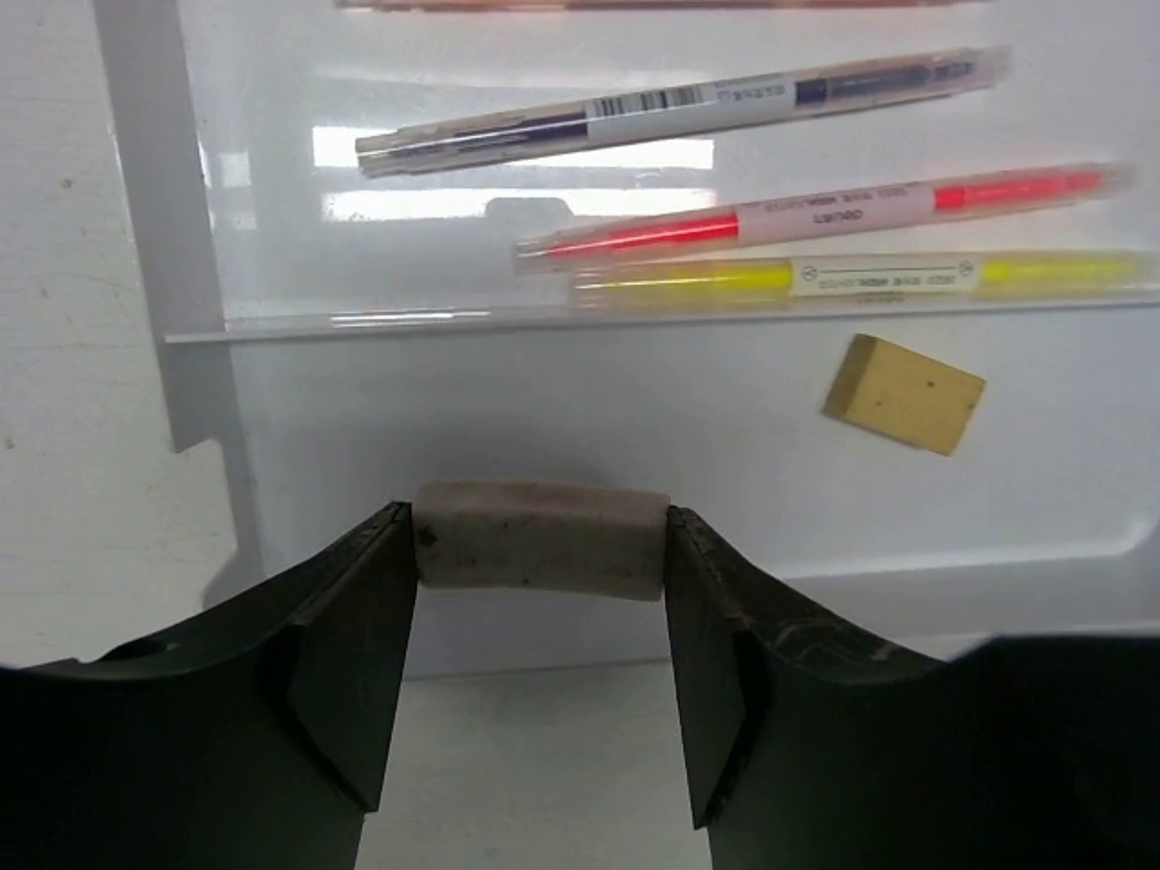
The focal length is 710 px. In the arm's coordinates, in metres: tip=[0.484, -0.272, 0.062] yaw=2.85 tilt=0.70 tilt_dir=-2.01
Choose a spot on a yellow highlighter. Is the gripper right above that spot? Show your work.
Yellow highlighter: at (997, 276)
Spot straight below the gripper: (540, 521)
Gap right in the image ≈ 0.117 m
Gap up in the image ≈ 0.052 m
Image right, in the arm's axes = (cos(yaw), sin(yaw)) = (cos(2.85), sin(2.85)) = (-0.958, 0.287)
Image up, in the arm's axes = (-sin(yaw), cos(yaw)) = (-0.287, -0.958)
Move = gap right * image right + gap up * image up = 0.117 * (-0.958, 0.287) + 0.052 * (-0.287, -0.958) = (-0.127, -0.016) m
Target = tip + move = (0.484, -0.272) + (-0.127, -0.016) = (0.357, -0.288) m
Length of the move = sqrt((-0.127)^2 + (-0.016)^2) = 0.128 m
Lined up (within 0.02 m)? 0.128 >= 0.02, so no
